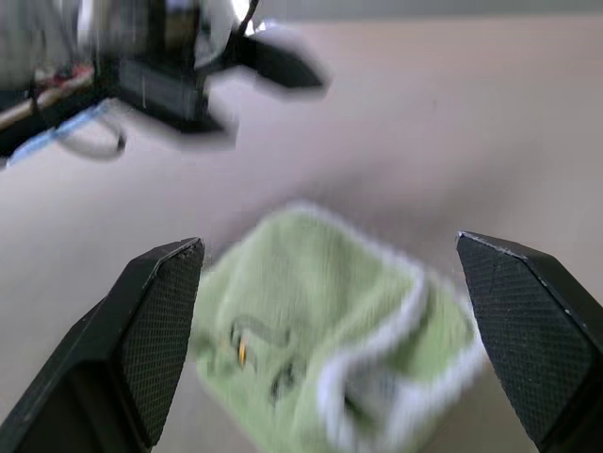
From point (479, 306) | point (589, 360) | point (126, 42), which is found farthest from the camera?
point (126, 42)

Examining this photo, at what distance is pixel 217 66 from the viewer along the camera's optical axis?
23.5 centimetres

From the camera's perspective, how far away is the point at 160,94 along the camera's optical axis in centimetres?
17.7

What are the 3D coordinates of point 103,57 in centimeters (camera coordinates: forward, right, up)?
(19.2, -10.0, 8.7)

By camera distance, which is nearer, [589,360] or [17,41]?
[589,360]

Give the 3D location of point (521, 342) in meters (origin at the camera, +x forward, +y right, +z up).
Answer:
(0.074, 0.045, -0.023)

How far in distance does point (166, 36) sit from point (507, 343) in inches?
8.24

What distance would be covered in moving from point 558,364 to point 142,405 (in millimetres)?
72

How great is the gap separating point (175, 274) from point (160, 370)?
2.0cm

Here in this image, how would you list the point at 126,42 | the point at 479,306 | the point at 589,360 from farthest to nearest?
the point at 126,42 → the point at 479,306 → the point at 589,360

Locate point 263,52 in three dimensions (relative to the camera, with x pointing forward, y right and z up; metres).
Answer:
(0.219, -0.019, 0.102)

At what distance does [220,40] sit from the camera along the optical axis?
22.7 centimetres

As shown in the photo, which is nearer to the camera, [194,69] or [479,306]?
[479,306]

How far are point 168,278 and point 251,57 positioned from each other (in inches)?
7.27

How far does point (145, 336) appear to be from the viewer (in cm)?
6.6

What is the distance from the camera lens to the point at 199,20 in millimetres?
214

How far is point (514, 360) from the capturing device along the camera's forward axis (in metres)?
0.08

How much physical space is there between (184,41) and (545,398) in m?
0.23

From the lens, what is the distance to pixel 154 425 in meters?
0.07

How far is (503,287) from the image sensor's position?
8.1 centimetres

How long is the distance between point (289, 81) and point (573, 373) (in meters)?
0.20

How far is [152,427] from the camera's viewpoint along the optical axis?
68 mm

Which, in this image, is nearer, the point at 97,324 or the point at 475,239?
the point at 97,324
